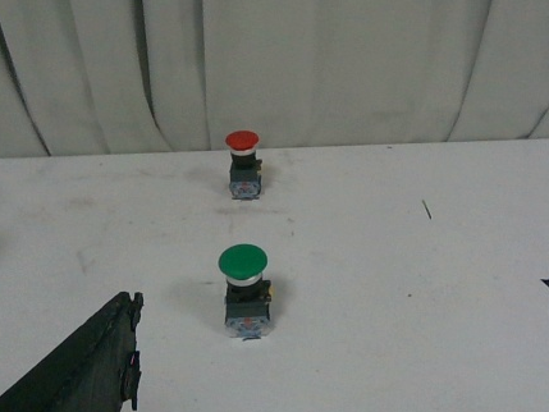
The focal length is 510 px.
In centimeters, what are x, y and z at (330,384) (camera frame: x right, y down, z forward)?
(4.3, 13.7, 39.7)

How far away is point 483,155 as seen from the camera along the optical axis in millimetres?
681

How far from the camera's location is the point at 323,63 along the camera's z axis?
0.633m

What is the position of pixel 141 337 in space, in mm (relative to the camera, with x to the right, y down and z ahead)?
(-114, 112, 444)

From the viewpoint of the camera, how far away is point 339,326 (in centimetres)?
44.3

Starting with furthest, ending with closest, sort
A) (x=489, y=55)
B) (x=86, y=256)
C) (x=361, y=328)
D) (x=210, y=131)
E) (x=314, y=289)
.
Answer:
(x=210, y=131), (x=489, y=55), (x=86, y=256), (x=314, y=289), (x=361, y=328)

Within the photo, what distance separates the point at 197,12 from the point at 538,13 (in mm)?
407

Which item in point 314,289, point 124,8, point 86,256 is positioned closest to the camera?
point 314,289

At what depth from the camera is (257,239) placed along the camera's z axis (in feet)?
1.800

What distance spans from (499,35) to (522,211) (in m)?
0.218

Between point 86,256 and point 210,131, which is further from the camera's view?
point 210,131

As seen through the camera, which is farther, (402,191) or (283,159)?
(283,159)

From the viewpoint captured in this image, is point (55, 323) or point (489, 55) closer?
point (55, 323)

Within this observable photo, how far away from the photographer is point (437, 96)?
2.187ft

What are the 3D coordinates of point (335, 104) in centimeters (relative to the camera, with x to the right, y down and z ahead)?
(8.2, -13.6, 67.1)

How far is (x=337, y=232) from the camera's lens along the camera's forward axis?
21.80 inches

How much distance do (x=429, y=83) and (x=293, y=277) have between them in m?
0.331

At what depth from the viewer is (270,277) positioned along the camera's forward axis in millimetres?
500

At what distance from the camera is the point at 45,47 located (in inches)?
24.10

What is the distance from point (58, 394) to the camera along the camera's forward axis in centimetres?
7.4

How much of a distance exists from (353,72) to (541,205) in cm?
27.5

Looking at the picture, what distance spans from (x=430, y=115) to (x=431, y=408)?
423 mm

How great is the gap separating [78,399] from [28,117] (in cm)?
69.0
